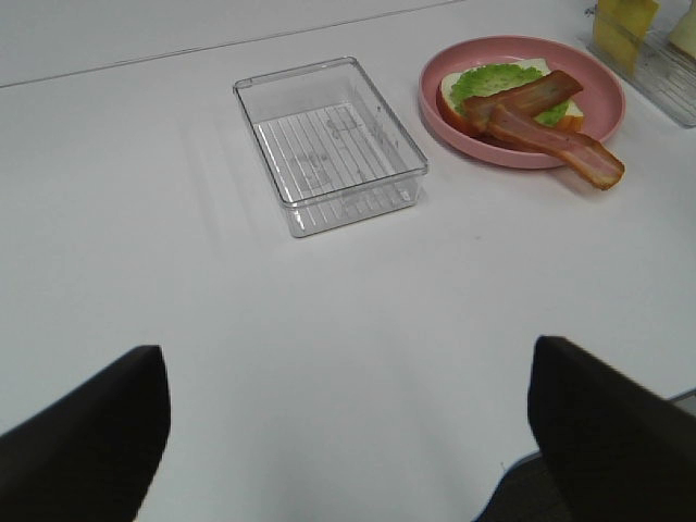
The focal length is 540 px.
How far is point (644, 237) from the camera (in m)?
0.469
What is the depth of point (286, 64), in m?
0.653
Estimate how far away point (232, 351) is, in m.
0.399
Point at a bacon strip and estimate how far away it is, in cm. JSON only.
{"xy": [511, 125], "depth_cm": 51.3}
